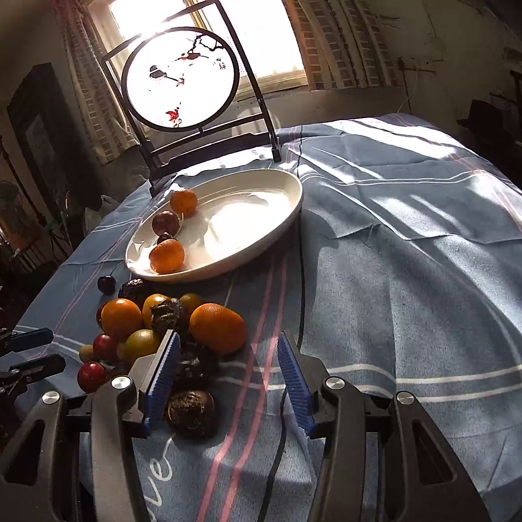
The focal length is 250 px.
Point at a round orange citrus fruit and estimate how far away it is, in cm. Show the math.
Location: (215, 327)
Edges: (192, 313), (244, 342)
Size in pixels = sqrt((244 - 192)^2 + (342 - 313)^2) = 60 px
True size: about 4.4 cm
Distance = focal length * true size / size in pixels = 250 * 4.4 / 60 = 18.3 cm
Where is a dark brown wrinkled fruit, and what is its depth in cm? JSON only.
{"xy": [191, 412], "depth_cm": 13.7}
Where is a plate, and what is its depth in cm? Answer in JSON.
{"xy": [244, 211], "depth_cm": 34.2}
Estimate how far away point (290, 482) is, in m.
0.09
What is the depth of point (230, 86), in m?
0.47
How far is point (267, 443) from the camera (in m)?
0.12
